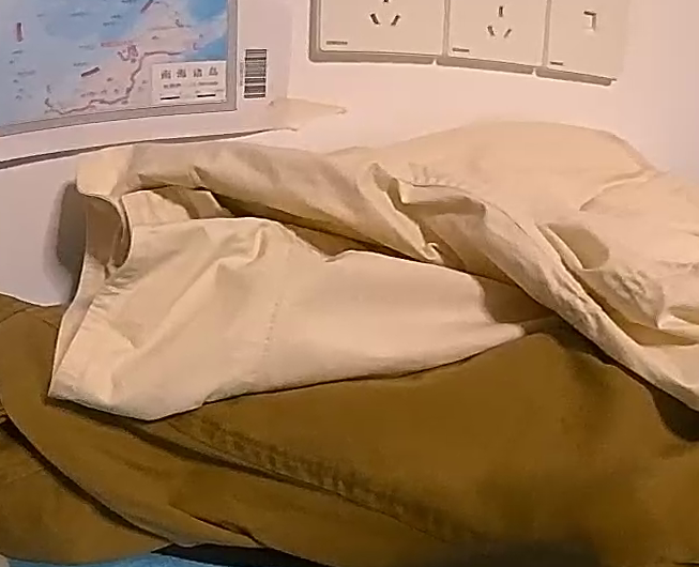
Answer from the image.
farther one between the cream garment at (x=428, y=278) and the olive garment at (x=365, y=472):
The cream garment
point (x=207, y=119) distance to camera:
14 inches
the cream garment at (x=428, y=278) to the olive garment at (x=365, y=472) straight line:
3 inches
